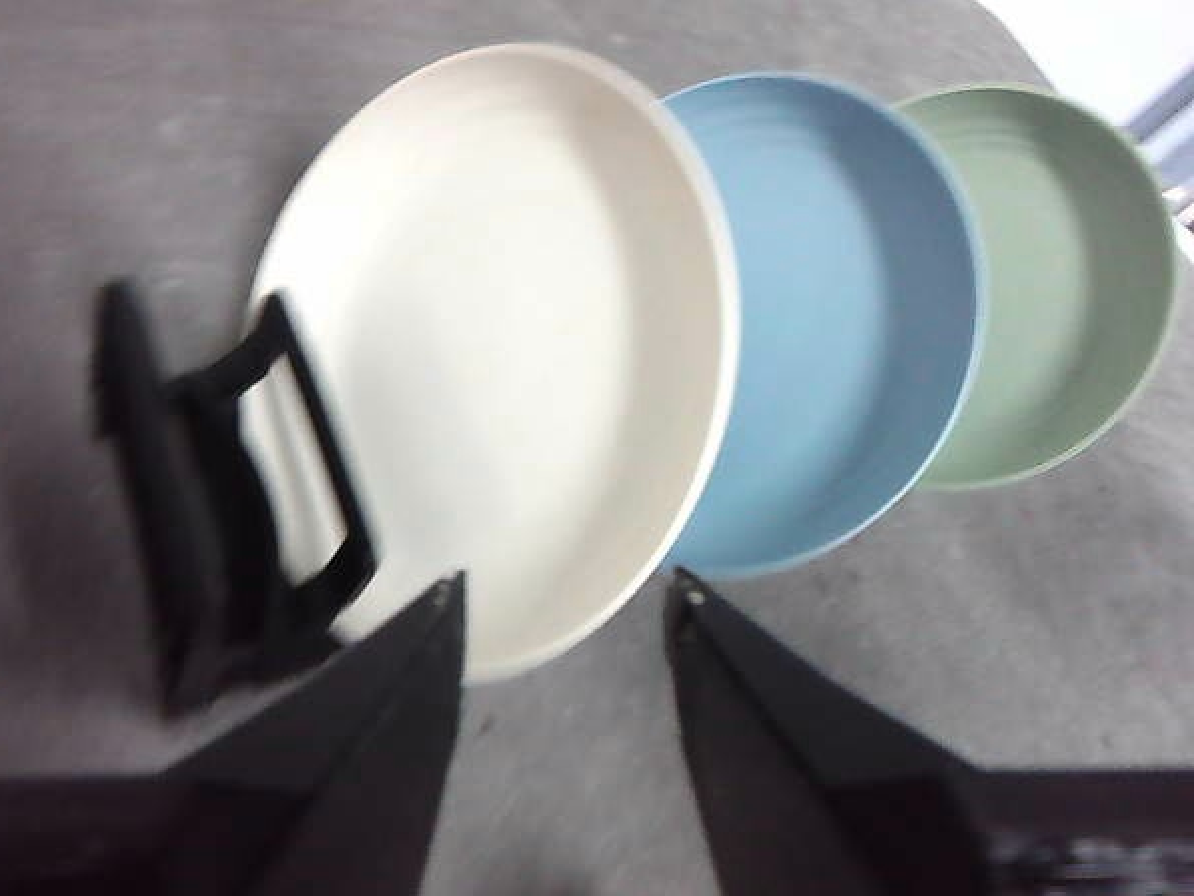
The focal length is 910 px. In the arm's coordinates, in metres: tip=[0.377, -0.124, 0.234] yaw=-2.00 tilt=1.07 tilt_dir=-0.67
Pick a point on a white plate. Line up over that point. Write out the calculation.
White plate: at (503, 335)
Spot straight below the gripper: (300, 892)
Offset right in the picture ≈ 0.024 m
Offset up in the picture ≈ 0.158 m
Picture right, in the arm's axes = (cos(yaw), sin(yaw)) = (cos(-2.00), sin(-2.00)) = (-0.416, -0.909)
Picture up, in the arm's axes = (-sin(yaw), cos(yaw)) = (0.909, -0.416)
Move = offset right × picture right + offset up × picture up = 0.024 × (-0.416, -0.909) + 0.158 × (0.909, -0.416) = (0.134, -0.088) m
Goal = tip + move = (0.377, -0.124) + (0.134, -0.088) = (0.511, -0.212) m
Distance to move = √(0.134² + (-0.088)²) = 0.160 m
Lined up to begin with (within 0.02 m)? 0.160 ≥ 0.02, so no
